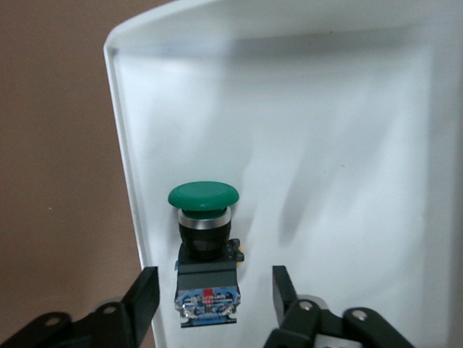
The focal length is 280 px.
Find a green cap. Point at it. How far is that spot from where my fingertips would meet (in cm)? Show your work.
Where the fingertips would meet: pixel (214, 277), depth ≈ 16.4 cm
Green cap: pixel (203, 199), depth ≈ 18.4 cm
Forward = object depth - fingertip depth = 18.4 - 16.4 = 2.0 cm
Right of the fingertips ≈ -0.9 cm
Down from the fingertips ≈ -4.4 cm
Distance = √(forward² + right² + down²) = √(2.0² + (-0.9)² + (-4.4)²) = 4.9 cm
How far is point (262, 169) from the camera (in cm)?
22.5
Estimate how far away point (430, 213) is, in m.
0.231
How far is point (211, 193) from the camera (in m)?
0.191
